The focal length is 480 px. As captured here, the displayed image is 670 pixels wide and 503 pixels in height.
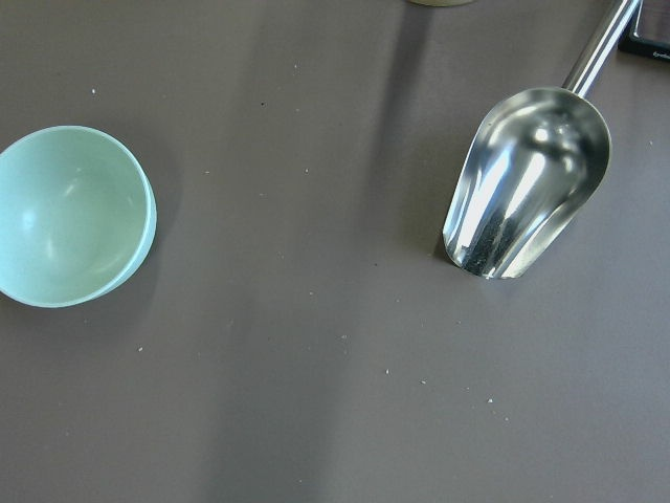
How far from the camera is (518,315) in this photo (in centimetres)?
37.9

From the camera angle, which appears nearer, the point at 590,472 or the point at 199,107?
the point at 590,472

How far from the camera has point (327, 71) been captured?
414 millimetres

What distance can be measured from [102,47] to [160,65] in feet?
0.186

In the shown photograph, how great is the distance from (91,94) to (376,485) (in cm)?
40.0

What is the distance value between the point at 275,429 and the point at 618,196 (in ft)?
1.078

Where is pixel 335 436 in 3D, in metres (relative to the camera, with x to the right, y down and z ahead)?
(-0.001, 0.144, 0.373)

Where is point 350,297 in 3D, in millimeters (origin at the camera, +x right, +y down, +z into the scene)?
(11, 38, 387)

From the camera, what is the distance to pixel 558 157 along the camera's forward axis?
13.55 inches

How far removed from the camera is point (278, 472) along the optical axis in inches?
14.60

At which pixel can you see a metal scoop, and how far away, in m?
(523, 183), 0.347 m

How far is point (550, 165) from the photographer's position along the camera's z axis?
0.345 m

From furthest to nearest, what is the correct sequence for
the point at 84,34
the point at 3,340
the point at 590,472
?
1. the point at 84,34
2. the point at 3,340
3. the point at 590,472

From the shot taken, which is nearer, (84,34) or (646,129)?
(646,129)

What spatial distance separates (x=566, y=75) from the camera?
0.405 metres

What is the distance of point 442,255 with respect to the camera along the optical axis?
15.30 inches

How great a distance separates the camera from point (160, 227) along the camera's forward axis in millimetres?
401

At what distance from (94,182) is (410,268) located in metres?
0.270
